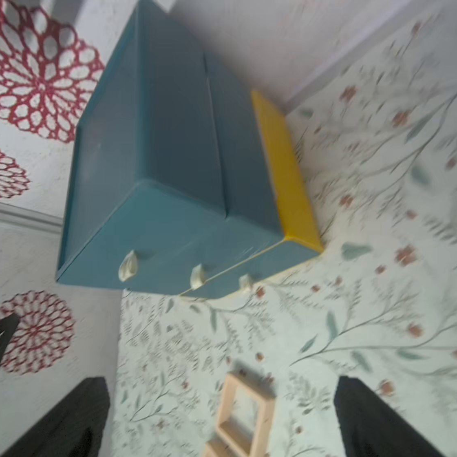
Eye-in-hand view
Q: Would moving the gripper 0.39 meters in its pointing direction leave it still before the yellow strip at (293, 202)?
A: no
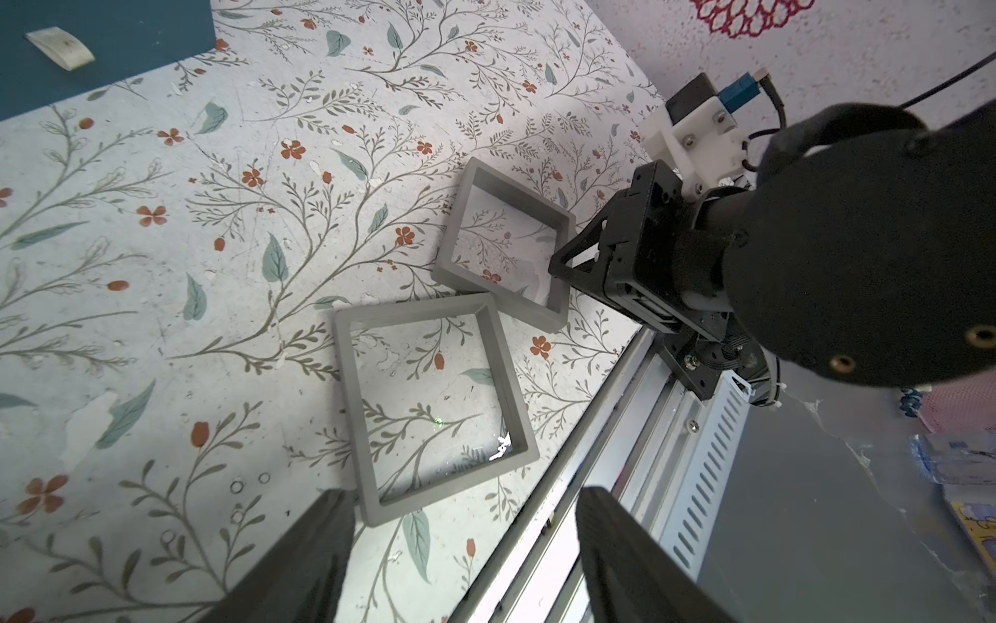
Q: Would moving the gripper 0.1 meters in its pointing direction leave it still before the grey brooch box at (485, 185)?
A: yes
